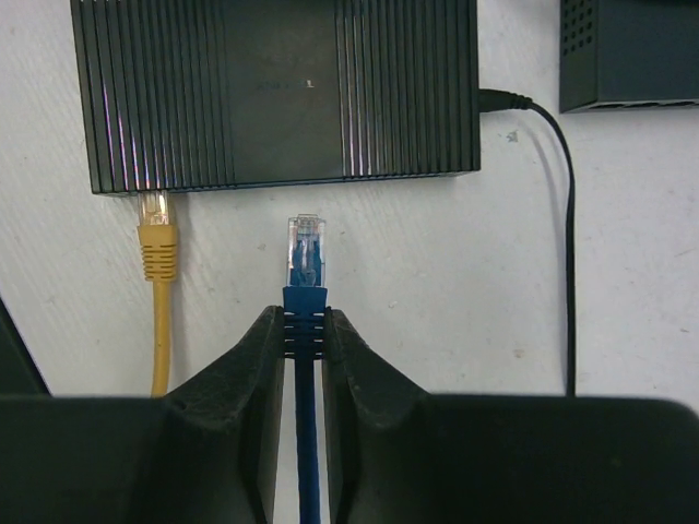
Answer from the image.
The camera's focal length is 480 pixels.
The z-distance from the camera to the switch at (276, 93) is 16 cm.
In this image, pixel (411, 201) is behind pixel (301, 156) by roughly 3 cm.
Looking through the camera, the blue plug at (304, 246) is about 14 cm away.
Along the camera's viewing axis, the yellow plug at (154, 224) is 17 cm out.
Pixel (637, 290) lies at roughly 22 cm from the camera.
